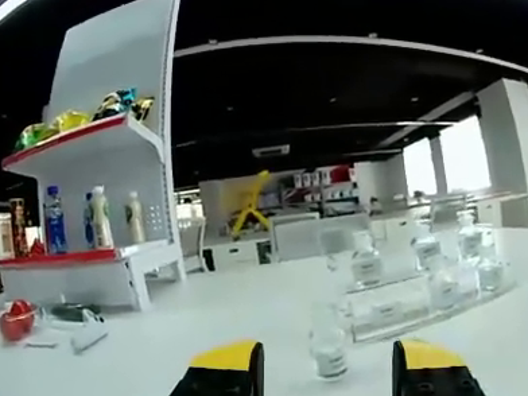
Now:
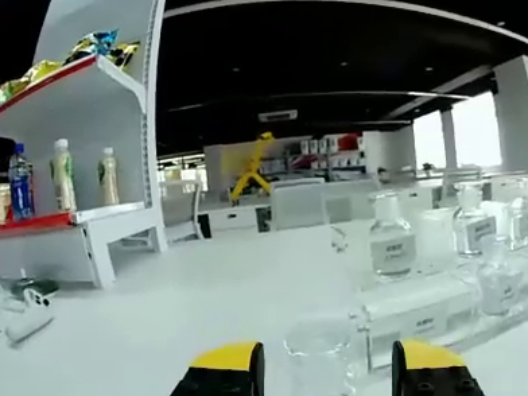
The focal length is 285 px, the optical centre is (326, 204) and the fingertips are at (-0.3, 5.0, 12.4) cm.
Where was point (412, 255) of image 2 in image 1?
[382, 271]
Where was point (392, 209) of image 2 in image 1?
[366, 242]
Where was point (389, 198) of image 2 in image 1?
[364, 235]
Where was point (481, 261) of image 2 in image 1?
[428, 275]
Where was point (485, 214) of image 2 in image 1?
[433, 240]
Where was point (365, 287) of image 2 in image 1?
[352, 292]
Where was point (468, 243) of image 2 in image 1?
[419, 262]
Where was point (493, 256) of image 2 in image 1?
[438, 270]
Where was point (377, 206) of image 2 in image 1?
[358, 240]
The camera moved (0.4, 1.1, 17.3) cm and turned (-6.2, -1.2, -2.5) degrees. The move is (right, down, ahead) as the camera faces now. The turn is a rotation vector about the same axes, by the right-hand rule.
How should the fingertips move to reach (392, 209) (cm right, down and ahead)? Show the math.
Same point in image 1: (366, 242)
Lens distortion: too large to triangulate
Depth by eye ≈ 29.1 cm
Right of the camera ≈ 6.9 cm
Down from the camera ≈ 0.5 cm
From the fingertips = (right, down, depth) - fingertips = (6.9, 0.5, 29.1) - (-0.3, 5.0, 12.4) = (7.2, -4.5, 16.7) cm
If I closed now, would that point be between the fingertips? no
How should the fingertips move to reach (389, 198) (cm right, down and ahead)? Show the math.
Same point in image 1: (364, 235)
Lens distortion: too large to triangulate
Depth by eye ≈ 29.1 cm
Right of the camera ≈ 6.6 cm
Down from the camera ≈ -0.6 cm
From the fingertips = (right, down, depth) - fingertips = (6.6, -0.6, 29.1) - (-0.3, 5.0, 12.4) = (6.9, -5.6, 16.7) cm
If I closed now, would that point be between the fingertips? no
